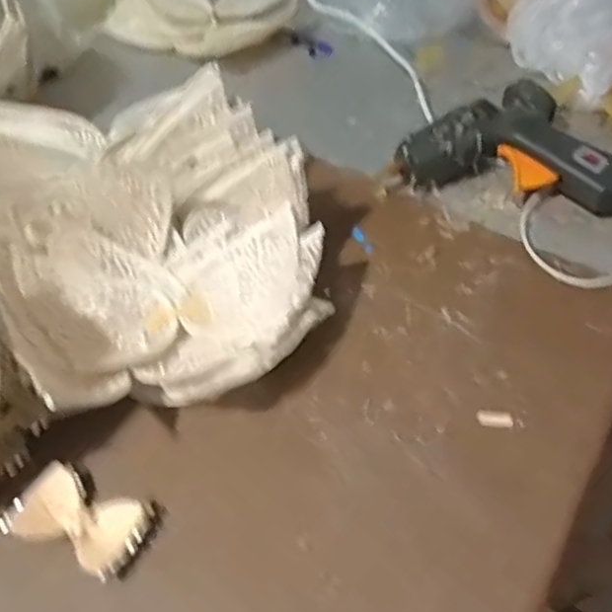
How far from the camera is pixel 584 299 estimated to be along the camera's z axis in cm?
49.4

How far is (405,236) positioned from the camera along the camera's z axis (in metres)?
0.558

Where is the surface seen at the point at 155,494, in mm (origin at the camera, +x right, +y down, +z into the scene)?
(-105, 132, 435)

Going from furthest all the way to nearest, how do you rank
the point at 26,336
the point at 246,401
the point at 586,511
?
the point at 586,511
the point at 246,401
the point at 26,336

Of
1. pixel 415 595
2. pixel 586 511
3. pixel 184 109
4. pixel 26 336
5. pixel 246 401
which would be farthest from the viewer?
pixel 586 511

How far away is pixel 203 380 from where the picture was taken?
455 mm

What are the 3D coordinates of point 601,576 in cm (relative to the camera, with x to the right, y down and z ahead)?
(50.8, 46.5, 101.4)

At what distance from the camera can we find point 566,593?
39.55 inches

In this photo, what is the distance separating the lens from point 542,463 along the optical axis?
0.419 metres

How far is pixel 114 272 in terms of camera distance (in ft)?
1.611

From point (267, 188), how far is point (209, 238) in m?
0.062

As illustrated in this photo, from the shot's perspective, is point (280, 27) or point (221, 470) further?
point (280, 27)

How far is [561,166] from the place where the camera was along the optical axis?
547mm

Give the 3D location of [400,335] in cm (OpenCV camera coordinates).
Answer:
(7.5, 2.3, 49.4)

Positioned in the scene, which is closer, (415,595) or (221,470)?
(415,595)

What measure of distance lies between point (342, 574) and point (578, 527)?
2.759 feet

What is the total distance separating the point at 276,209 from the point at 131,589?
0.969ft

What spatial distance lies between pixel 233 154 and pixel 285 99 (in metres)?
0.232

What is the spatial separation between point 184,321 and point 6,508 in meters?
0.176

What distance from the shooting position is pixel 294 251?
19.24 inches

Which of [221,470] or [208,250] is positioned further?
[208,250]

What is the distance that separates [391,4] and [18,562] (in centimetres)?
64.6

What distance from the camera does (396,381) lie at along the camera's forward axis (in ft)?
1.532
